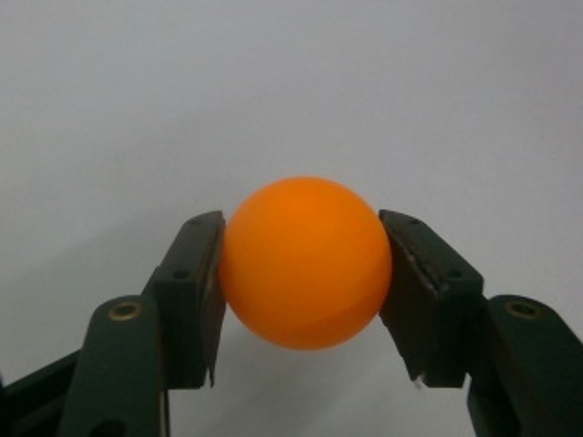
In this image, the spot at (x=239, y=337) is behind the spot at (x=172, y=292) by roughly 7.5cm.
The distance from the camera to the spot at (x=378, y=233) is 8.5cm.
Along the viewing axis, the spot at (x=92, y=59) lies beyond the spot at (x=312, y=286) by 12.1cm.
